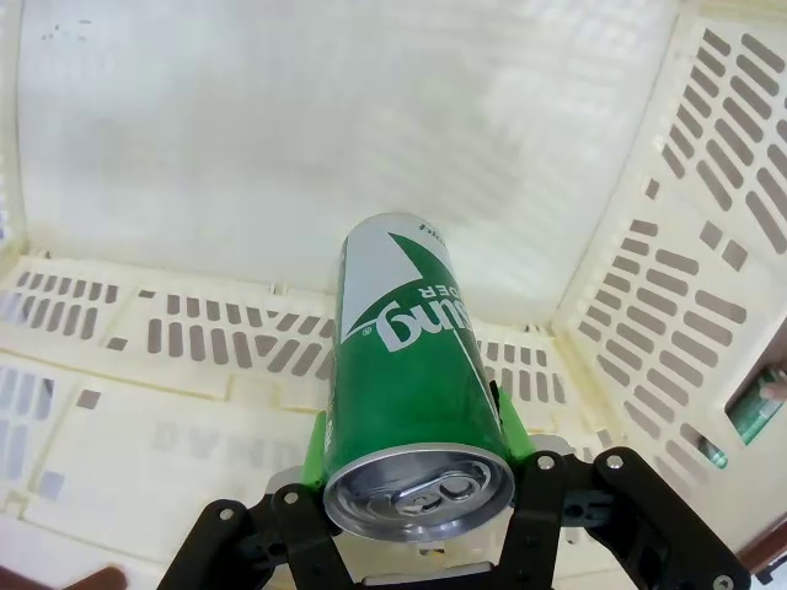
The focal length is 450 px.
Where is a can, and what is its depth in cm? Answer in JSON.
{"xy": [416, 454], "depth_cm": 11.0}
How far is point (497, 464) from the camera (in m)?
0.108
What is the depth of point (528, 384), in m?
0.239
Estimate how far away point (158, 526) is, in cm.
12.6
